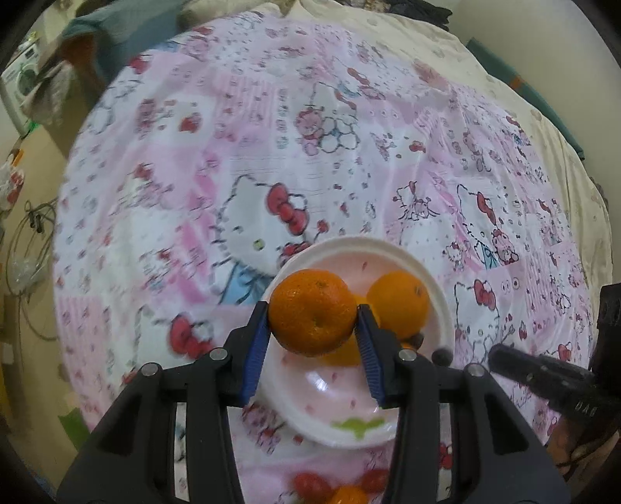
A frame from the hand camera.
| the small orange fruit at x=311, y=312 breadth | 42 mm |
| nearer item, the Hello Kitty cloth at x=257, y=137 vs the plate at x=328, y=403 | The plate |
